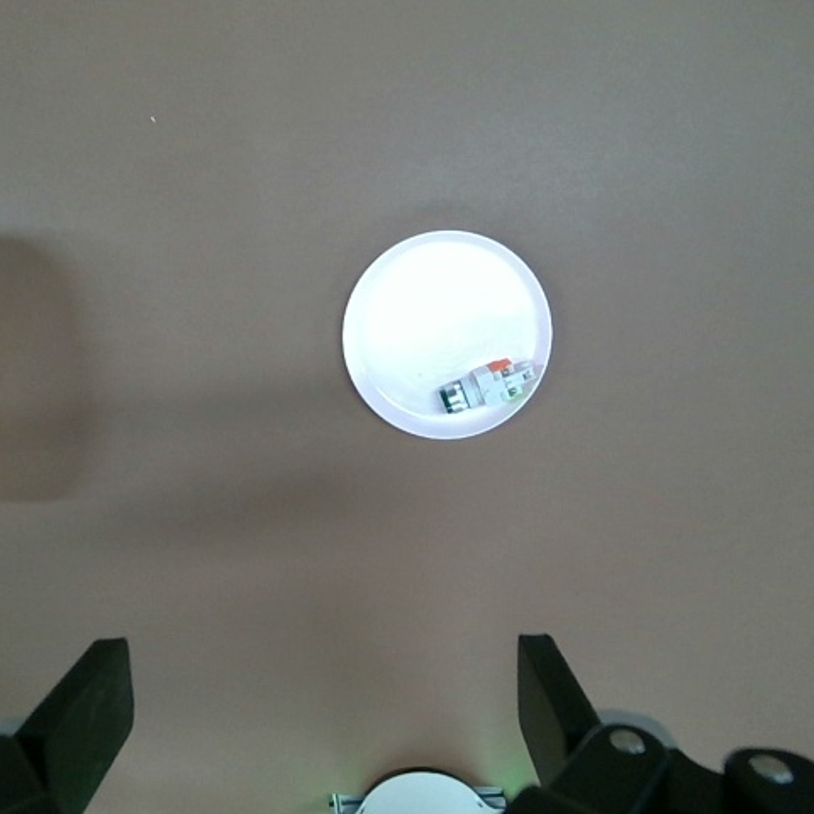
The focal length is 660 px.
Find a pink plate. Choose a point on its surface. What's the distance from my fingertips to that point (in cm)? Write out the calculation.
Where the fingertips would meet: at (325, 648), depth ≈ 16.4 cm
Pink plate: at (423, 314), depth ≈ 59.2 cm
Ahead = object depth - fingertip depth = 59.2 - 16.4 = 42.8 cm
Right of the fingertips ≈ 6.0 cm
Down from the fingertips ≈ -14.5 cm
Straight-line distance = √(ahead² + right² + down²) = √(42.8² + 6.0² + (-14.5)²) = 45.6 cm
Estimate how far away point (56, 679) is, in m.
0.691
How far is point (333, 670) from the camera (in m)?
0.673
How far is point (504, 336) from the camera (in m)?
0.592
